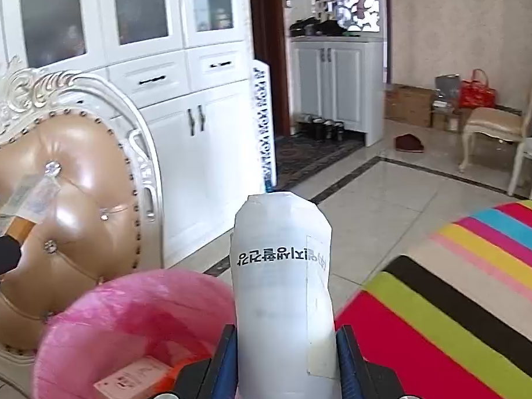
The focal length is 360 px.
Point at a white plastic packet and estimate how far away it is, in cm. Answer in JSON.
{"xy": [280, 241], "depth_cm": 12.5}
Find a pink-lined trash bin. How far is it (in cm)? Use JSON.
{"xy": [171, 317], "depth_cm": 41.2}
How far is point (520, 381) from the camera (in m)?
0.278
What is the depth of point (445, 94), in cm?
338.1
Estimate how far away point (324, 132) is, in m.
3.197
